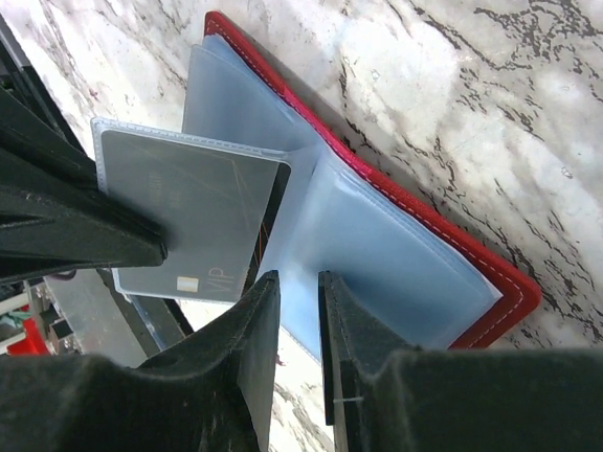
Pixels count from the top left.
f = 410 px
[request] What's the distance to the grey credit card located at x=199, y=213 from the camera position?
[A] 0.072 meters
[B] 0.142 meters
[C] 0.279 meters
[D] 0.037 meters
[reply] [B]
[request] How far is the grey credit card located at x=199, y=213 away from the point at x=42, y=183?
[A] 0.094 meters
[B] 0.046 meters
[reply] [B]
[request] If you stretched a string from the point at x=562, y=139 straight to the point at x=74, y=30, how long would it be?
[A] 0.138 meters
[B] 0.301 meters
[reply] [B]
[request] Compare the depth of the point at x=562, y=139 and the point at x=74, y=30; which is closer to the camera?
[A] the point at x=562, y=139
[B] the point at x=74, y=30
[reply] [A]
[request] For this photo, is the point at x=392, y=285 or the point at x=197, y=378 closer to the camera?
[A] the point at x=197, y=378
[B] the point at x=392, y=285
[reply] [A]
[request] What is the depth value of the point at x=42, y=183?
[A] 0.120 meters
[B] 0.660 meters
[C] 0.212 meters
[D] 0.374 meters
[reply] [A]
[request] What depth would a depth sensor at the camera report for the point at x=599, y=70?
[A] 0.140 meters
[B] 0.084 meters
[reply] [B]
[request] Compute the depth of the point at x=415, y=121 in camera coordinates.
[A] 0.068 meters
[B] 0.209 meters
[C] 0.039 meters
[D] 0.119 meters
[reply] [D]
